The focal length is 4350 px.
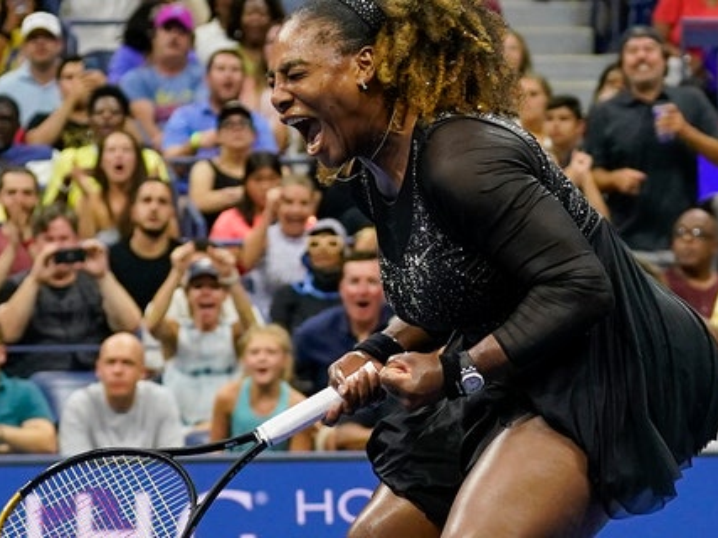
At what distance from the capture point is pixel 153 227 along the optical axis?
1801 centimetres

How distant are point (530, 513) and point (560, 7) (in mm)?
17291

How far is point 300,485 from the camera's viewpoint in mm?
13607

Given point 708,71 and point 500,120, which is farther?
point 708,71

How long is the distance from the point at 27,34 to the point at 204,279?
488cm

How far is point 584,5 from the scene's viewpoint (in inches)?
1006

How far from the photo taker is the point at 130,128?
20.1 metres

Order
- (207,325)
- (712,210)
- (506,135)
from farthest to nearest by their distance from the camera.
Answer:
(712,210) > (207,325) > (506,135)

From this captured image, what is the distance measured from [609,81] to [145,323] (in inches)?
176

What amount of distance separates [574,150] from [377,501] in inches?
410

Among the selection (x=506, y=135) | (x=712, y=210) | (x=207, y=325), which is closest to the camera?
(x=506, y=135)

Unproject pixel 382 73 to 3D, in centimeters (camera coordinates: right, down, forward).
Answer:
(5, -38, 850)

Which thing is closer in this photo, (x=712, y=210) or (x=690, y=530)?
(x=690, y=530)

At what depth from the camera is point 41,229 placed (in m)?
17.9

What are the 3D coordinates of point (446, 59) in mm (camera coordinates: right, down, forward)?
(173, -415, 8630)

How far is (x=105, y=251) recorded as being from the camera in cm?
1758

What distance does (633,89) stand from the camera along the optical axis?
20.2m

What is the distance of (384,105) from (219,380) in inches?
320

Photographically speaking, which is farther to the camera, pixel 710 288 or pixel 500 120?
pixel 710 288

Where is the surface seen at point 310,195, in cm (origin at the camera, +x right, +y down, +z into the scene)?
(-21, -31, 1855)

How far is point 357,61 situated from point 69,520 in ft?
7.26

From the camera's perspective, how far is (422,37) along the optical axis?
8552mm

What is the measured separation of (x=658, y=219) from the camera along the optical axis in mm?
19740
